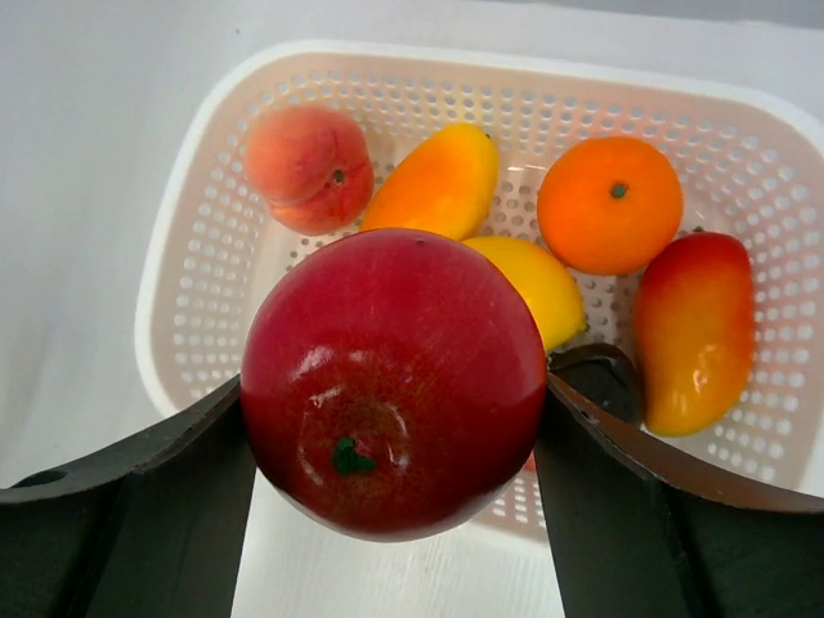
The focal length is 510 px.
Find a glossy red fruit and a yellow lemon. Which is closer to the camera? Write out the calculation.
Glossy red fruit: at (393, 374), depth ≈ 10.2 cm
Yellow lemon: at (547, 289), depth ≈ 27.0 cm
Comparison: 10.2 < 27.0
Answer: glossy red fruit
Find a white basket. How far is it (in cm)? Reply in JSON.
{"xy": [751, 173], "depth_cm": 26.5}
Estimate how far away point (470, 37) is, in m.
0.36
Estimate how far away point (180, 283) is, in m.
0.30
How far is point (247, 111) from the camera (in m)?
0.31
